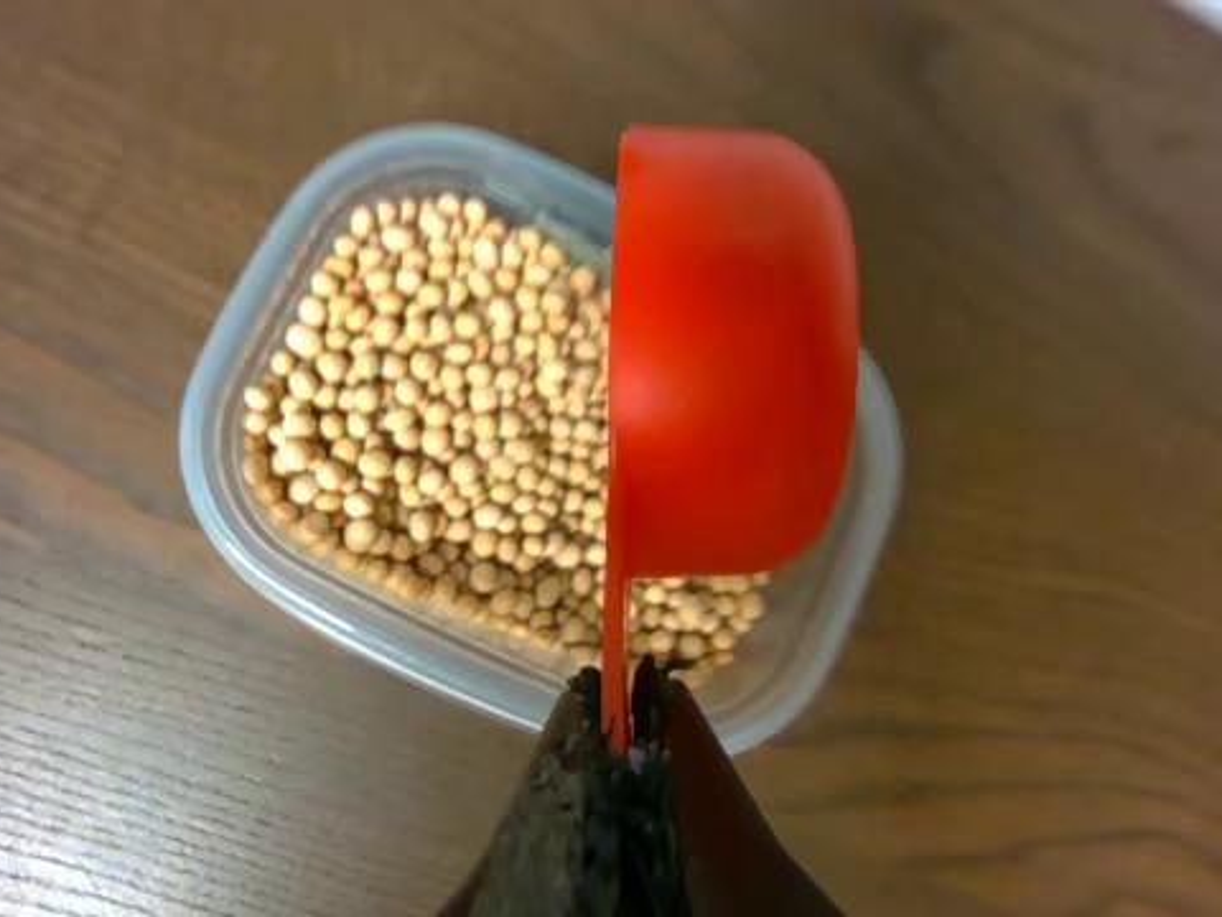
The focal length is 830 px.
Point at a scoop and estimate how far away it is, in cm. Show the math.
Location: (731, 370)
Edges: (609, 438), (849, 443)
Apparent size = √((849 - 609)² + (443 - 438)²) = 240 px
True size ≈ 2.9 cm
Distance from the camera = focal length × true size / apparent size = 830 × 2.9 / 240 = 10.0 cm
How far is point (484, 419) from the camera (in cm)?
21.0
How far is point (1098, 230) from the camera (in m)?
0.31
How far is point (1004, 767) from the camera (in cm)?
28.7
